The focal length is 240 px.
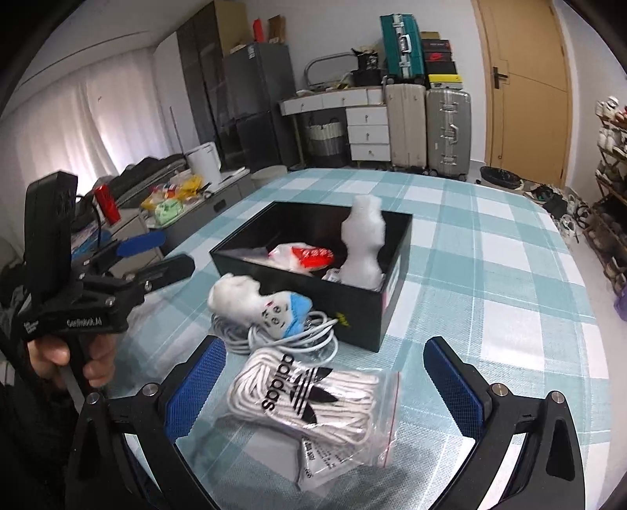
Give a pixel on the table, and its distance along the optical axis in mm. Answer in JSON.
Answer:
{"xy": [489, 251], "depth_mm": 292}

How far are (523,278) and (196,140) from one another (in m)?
3.772

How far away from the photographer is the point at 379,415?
15.6 centimetres

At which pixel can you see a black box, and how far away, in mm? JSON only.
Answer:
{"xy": [352, 309], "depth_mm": 180}

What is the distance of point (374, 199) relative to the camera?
0.761 feet

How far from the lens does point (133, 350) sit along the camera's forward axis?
9.16 inches

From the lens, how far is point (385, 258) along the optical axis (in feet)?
0.922

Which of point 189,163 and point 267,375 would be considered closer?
point 267,375

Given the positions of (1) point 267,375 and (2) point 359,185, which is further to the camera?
(2) point 359,185

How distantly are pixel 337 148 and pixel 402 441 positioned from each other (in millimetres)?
2420

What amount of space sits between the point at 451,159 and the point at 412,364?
2000mm

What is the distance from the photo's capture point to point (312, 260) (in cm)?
26.6

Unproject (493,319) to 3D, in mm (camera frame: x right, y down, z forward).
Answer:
(179, 53, 206)

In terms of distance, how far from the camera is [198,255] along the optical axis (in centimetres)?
38.6

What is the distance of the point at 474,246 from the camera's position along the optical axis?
0.304 m

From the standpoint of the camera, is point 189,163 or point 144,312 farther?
point 189,163

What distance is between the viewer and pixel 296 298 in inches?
7.03

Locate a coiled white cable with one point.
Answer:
(259, 339)

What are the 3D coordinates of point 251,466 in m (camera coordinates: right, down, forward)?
(-0.056, 0.151, 0.133)

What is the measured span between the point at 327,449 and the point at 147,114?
407.0 cm
